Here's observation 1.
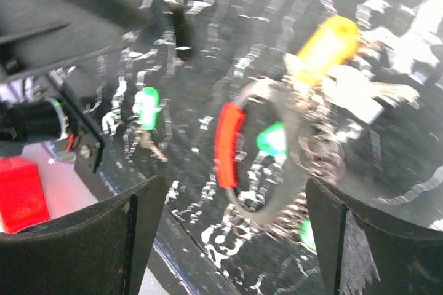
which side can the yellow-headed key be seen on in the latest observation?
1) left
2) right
2) right
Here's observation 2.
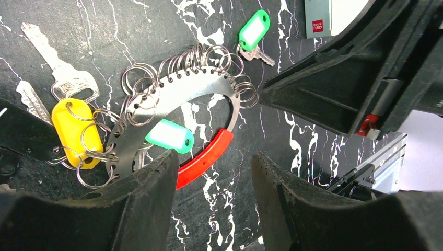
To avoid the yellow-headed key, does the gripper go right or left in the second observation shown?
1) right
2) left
1) right
